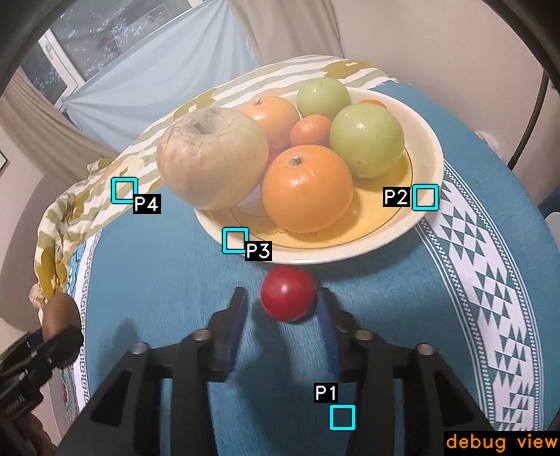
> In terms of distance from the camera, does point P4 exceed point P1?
Yes
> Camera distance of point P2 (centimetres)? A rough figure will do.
~10 centimeters
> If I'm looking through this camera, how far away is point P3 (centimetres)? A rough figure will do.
~12 centimeters
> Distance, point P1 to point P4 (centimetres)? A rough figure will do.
~98 centimeters
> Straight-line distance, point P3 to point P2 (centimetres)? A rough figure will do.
~11 centimeters
